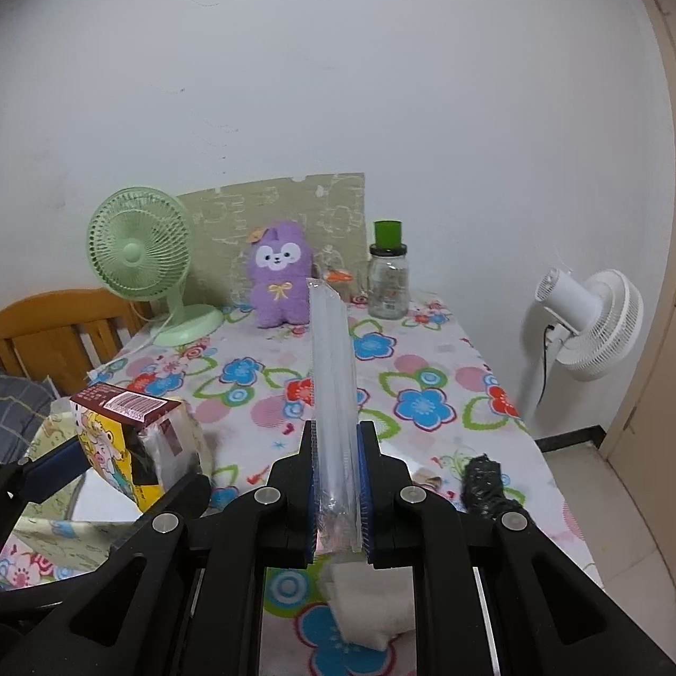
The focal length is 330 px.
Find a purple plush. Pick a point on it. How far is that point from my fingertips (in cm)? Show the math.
Where the fingertips would meet: at (339, 438), depth ≈ 12.9 cm
Purple plush: at (281, 256), depth ≈ 62.6 cm
Forward = object depth - fingertip depth = 62.6 - 12.9 = 49.7 cm
Right of the fingertips ≈ -11.0 cm
Down from the fingertips ≈ -21.8 cm
Distance = sqrt(forward^2 + right^2 + down^2) = sqrt(49.7^2 + (-11.0)^2 + (-21.8)^2) = 55.4 cm
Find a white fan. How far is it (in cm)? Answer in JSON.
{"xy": [601, 314], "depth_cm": 56.3}
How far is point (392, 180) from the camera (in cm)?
63.6
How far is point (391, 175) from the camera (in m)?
0.630
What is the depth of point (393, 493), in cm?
8.0
